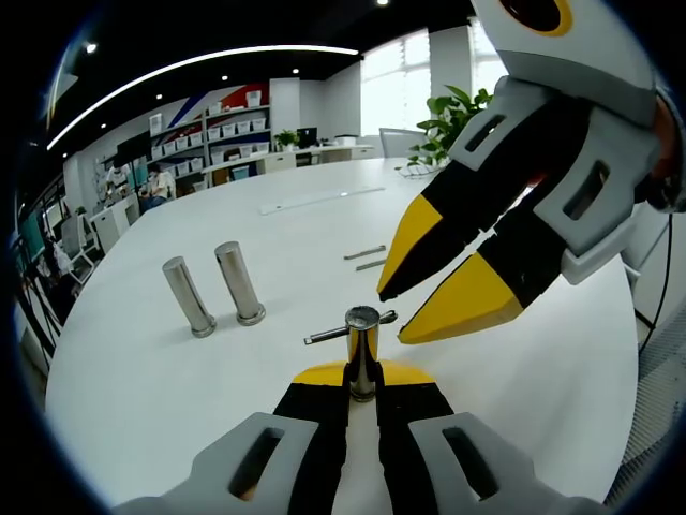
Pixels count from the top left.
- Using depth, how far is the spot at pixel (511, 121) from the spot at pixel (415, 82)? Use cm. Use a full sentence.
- The straight-line distance between the spot at pixel (511, 121) and the spot at pixel (415, 82) is 367.6 centimetres.
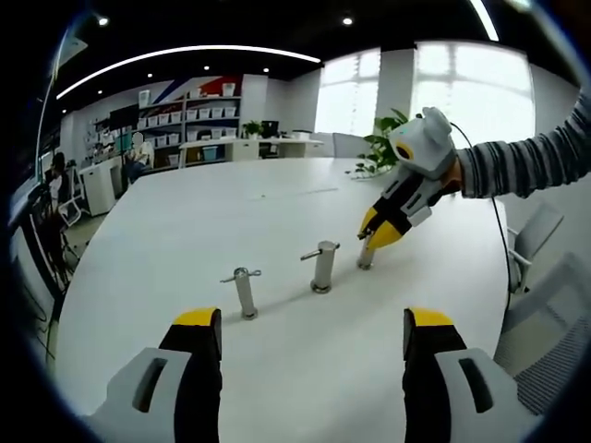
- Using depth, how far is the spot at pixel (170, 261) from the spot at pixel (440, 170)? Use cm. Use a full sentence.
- The straight-line distance between the spot at pixel (170, 261) and the spot at pixel (440, 170) is 38.9 centimetres.
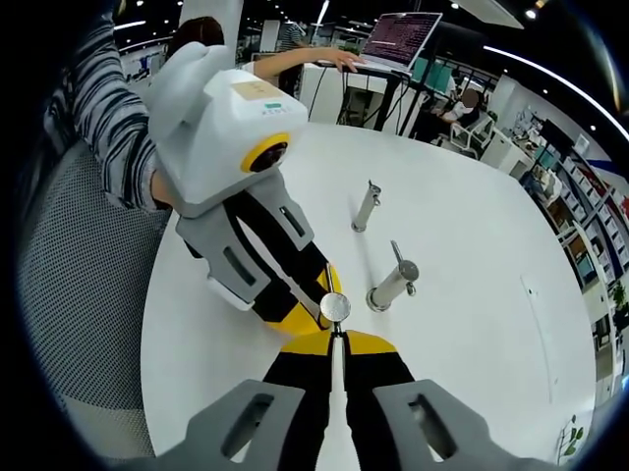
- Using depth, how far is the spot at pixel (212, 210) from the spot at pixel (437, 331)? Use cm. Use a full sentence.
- The straight-line distance between the spot at pixel (212, 210) and the spot at pixel (437, 331) is 23.2 centimetres.
